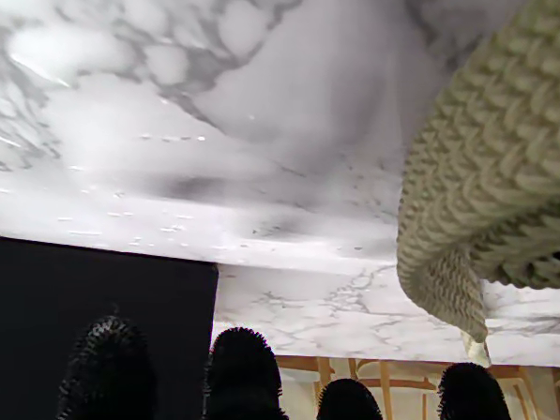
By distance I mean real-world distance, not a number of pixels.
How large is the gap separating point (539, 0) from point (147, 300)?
0.18 m

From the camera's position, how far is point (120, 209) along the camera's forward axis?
6.65 inches

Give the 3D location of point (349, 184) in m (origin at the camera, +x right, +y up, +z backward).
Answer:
(0.019, 0.007, -0.138)

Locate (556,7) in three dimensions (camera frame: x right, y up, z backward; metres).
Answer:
(0.036, 0.027, -0.063)

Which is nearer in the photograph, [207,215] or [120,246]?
[207,215]

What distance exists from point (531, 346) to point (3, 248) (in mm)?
415

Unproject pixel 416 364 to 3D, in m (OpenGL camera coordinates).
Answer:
(0.200, -0.227, -0.719)

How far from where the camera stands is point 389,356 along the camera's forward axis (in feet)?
1.70

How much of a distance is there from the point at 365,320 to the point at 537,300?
0.12 metres

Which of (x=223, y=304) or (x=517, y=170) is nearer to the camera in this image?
(x=517, y=170)

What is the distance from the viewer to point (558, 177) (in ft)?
0.20

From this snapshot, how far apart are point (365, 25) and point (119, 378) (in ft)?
0.26

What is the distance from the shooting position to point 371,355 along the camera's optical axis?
0.52 metres

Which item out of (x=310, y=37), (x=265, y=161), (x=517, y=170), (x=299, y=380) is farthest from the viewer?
(x=299, y=380)

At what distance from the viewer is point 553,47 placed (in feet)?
0.20

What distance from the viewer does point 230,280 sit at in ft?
0.80

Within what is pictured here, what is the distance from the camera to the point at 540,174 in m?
0.06

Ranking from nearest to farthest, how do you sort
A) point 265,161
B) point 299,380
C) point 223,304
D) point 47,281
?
point 265,161 < point 47,281 < point 223,304 < point 299,380

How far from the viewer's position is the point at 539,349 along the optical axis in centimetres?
44.4

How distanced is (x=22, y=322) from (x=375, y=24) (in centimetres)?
16.7

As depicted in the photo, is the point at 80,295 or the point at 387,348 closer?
the point at 80,295

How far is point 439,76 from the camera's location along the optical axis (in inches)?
3.59

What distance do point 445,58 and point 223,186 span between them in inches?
3.00
